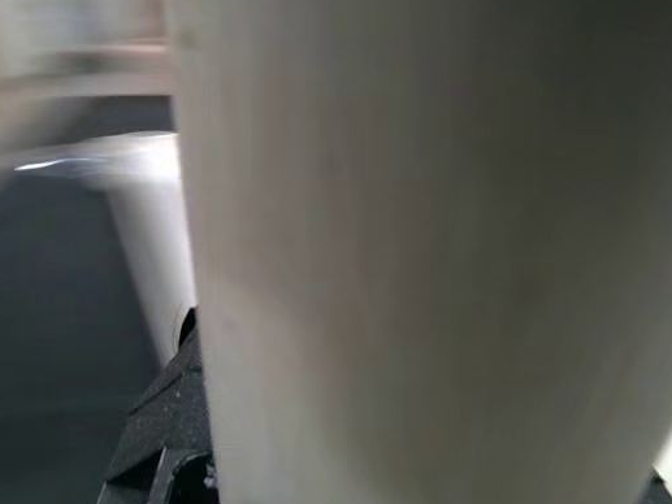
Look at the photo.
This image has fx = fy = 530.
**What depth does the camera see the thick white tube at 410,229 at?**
4.9 cm

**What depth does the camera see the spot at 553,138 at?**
4.6 cm

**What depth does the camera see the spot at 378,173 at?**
4.8 cm

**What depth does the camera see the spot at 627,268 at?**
4.9 cm

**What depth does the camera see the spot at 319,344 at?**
5.5 cm

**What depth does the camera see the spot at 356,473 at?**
6.2 cm

